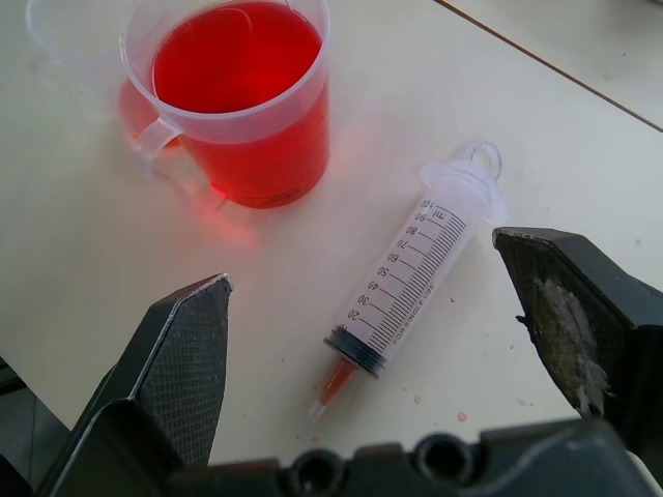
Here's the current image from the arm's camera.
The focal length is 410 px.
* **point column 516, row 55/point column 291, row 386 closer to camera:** point column 291, row 386
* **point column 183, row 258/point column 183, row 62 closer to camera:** point column 183, row 62
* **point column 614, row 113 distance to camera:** 27 cm
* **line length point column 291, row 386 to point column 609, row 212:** 22 cm
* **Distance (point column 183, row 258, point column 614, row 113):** 30 cm
